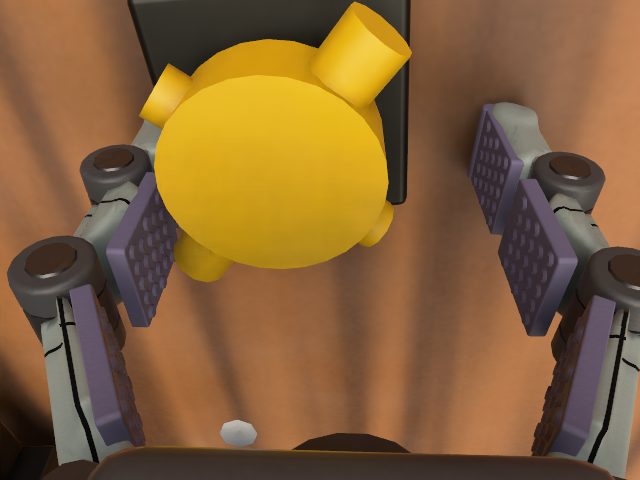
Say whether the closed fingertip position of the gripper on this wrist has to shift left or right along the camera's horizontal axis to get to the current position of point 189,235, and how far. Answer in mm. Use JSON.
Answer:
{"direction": "left", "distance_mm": 31}

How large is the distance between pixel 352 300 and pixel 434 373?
0.183ft

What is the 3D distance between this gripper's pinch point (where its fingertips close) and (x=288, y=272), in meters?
0.06

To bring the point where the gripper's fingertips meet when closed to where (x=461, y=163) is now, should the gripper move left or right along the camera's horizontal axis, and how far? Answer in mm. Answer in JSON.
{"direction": "right", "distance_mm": 35}

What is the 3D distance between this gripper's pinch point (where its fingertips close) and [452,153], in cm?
3.5

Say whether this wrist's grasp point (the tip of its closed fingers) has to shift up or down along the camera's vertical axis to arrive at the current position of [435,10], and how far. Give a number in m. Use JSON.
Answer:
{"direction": "up", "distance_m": 0.034}

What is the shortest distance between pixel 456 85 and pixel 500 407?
15.6 centimetres

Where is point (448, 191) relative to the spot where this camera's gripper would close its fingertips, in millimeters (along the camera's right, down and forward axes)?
(33, 5, 21)

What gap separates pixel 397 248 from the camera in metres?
0.17

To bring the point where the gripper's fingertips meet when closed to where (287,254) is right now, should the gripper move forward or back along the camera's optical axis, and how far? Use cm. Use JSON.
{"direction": "back", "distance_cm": 3.6}

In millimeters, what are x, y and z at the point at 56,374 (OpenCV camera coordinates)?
(-41, 21, 84)

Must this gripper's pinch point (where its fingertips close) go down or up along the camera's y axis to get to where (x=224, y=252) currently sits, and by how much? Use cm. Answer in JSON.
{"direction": "down", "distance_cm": 2.2}

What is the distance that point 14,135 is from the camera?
0.15 m

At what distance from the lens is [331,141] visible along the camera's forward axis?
0.283 ft

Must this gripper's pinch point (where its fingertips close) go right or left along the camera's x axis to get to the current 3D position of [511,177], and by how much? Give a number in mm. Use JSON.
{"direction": "right", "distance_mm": 39}

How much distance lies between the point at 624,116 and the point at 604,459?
10.2 cm

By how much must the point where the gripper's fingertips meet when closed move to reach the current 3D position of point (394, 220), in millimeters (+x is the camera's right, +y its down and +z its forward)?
(18, 14, 29)

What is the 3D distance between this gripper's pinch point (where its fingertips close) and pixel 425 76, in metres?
0.03

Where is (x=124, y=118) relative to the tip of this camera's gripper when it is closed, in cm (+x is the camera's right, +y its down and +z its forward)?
(-5.8, -1.3, 0.8)

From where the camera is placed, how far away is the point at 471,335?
0.20 m
